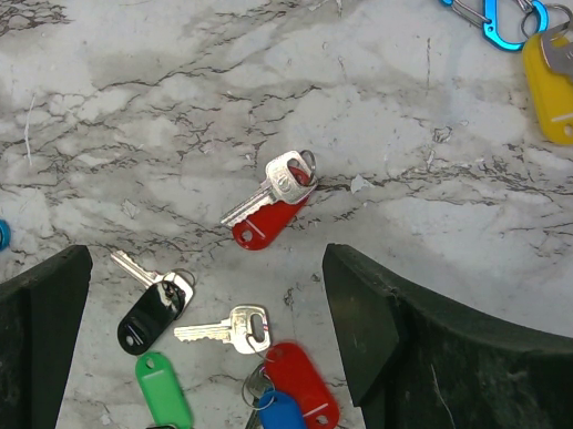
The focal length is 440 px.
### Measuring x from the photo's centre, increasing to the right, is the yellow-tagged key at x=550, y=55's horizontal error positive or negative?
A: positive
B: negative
A

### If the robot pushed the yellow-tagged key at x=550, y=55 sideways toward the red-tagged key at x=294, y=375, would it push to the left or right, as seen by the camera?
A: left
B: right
A

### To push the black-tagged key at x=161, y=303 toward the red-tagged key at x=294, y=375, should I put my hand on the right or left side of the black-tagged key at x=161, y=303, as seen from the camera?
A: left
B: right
A

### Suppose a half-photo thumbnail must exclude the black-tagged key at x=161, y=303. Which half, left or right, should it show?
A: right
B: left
A

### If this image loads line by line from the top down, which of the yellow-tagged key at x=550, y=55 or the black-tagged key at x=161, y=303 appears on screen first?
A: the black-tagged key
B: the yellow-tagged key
B

